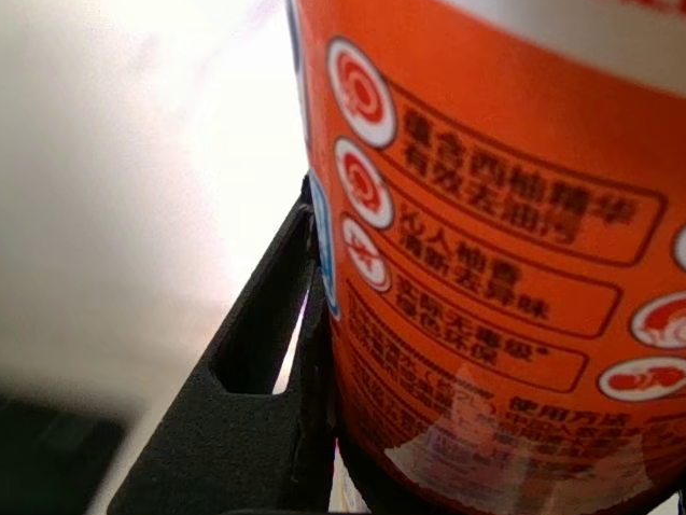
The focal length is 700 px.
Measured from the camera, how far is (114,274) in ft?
1.543

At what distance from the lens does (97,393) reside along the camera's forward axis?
52.8 centimetres

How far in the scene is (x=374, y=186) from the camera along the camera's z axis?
0.168 feet

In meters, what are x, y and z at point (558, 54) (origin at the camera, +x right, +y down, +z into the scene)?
(0.012, -0.011, 0.036)

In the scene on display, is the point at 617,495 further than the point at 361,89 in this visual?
Yes

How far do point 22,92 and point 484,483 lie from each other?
1.154 ft

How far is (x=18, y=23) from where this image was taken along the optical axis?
324 mm

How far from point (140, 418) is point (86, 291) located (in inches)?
3.81

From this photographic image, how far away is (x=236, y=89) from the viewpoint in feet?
1.059

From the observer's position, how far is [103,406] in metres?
0.521

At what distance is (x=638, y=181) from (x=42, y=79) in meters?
0.356

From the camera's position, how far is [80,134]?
375 millimetres

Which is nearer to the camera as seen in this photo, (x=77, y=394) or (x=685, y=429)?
(x=685, y=429)

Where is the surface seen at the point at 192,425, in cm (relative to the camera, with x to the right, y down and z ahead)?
(-1.4, 1.6, 7.1)

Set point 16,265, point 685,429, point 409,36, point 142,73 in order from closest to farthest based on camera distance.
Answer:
point 409,36 < point 685,429 < point 142,73 < point 16,265

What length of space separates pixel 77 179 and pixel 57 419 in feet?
0.647

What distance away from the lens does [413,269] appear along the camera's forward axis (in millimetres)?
54

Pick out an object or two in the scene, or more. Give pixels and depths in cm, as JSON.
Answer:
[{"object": "orange-labelled detergent bottle", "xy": [599, 203], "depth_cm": 4.2}]
